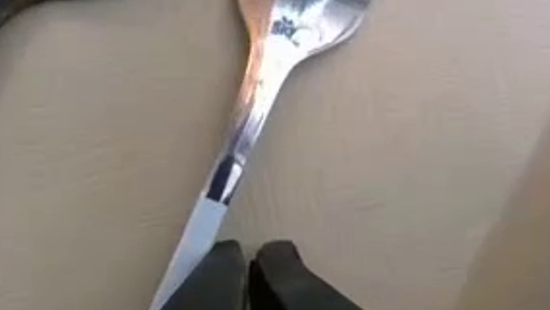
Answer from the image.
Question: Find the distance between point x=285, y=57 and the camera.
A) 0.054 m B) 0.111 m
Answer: B) 0.111 m

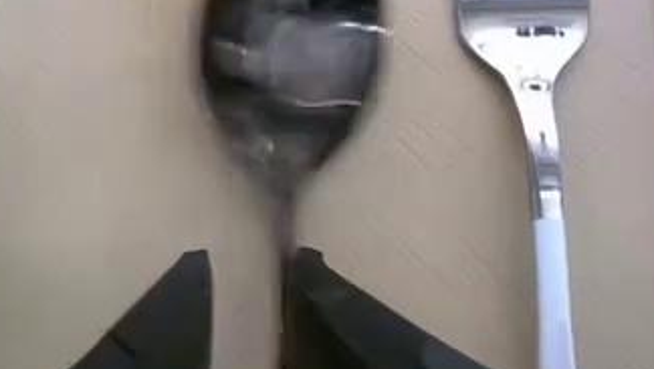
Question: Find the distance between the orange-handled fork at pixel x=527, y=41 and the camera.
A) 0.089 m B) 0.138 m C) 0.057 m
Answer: B) 0.138 m

